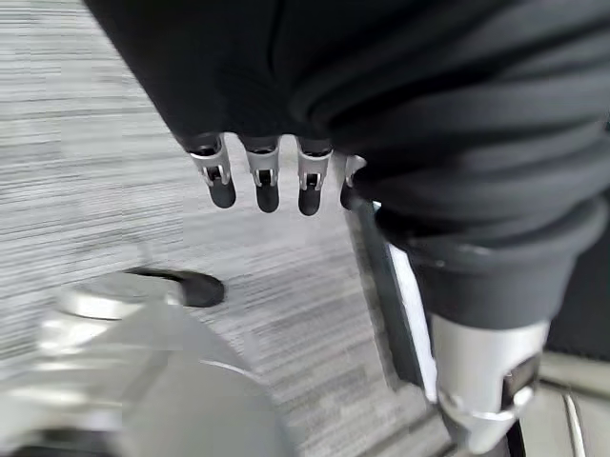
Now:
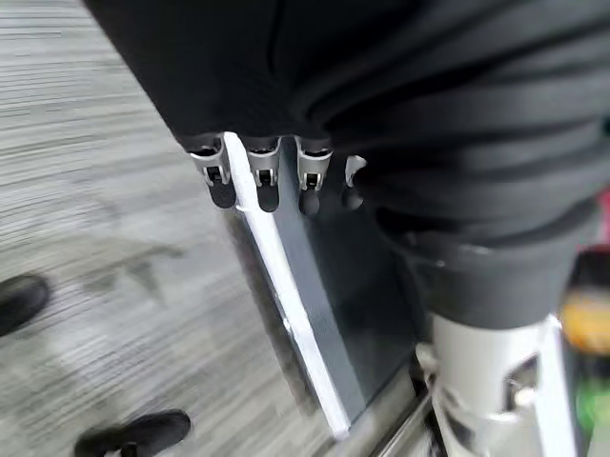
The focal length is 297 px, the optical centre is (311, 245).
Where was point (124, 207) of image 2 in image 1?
hidden
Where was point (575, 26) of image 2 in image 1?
on the gripper
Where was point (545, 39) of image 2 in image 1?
on the gripper
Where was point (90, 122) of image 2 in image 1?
hidden
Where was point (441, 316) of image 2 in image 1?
on the gripper
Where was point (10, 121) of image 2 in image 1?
hidden
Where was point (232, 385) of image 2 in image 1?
[332, 332]
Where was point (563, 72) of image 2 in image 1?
on the gripper
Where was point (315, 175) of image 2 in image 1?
on the gripper
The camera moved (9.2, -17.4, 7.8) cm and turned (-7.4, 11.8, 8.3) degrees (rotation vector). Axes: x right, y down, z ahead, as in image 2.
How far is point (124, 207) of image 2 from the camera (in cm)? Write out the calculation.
Match in image 1: hidden, so can't triangulate
Estimated depth ≈ 51.4 cm
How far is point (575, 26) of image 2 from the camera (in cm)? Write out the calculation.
Match in image 1: it moves with the camera, so can't triangulate
Estimated depth ≈ 3.4 cm
